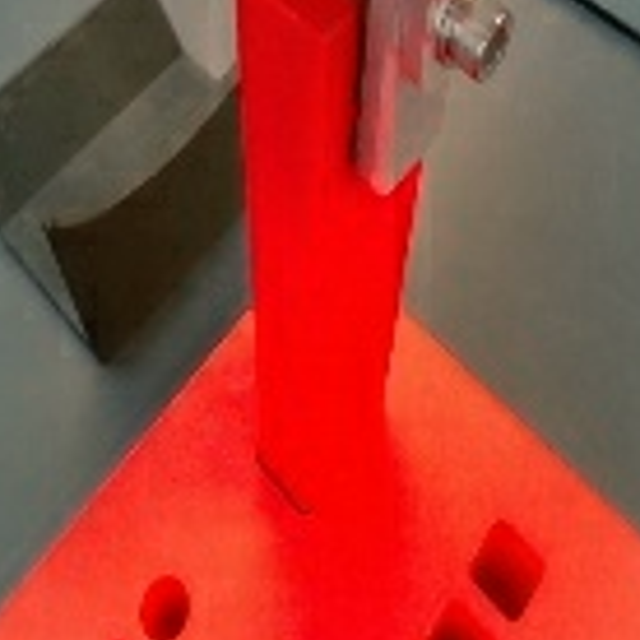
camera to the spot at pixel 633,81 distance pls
37.7 centimeters
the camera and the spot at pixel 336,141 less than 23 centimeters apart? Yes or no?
yes
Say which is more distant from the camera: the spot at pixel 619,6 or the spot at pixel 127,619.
the spot at pixel 619,6
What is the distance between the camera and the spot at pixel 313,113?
13.5 centimeters
